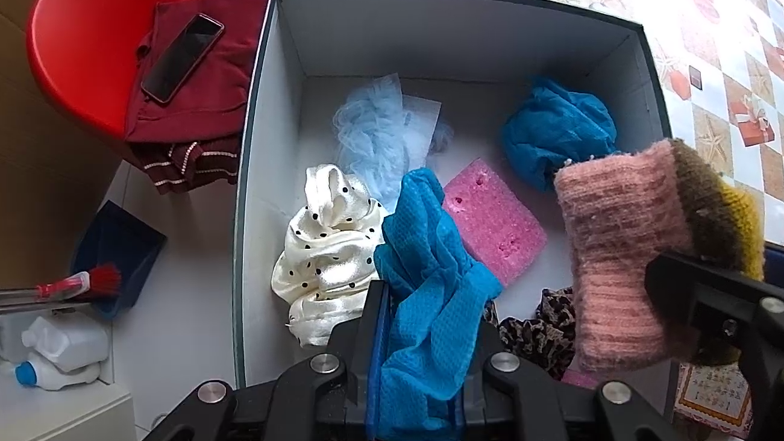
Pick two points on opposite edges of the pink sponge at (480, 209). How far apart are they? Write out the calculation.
Actual size ≈ 7.1 cm
Endpoints: (452, 178), (529, 265)
Size in the image = √((529 − 452)² + (265 − 178)²) = 116 px
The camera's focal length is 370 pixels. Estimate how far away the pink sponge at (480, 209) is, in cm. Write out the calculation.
Distance = focal length × actual size / size in the image = 370 × 7.1 / 116 = 22.6 cm
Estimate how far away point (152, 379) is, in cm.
67.7
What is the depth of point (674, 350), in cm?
9.3
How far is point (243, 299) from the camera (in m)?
0.129
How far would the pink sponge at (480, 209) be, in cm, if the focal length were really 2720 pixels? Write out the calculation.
Distance = focal length × actual size / size in the image = 2720 × 7.1 / 116 = 166.5 cm
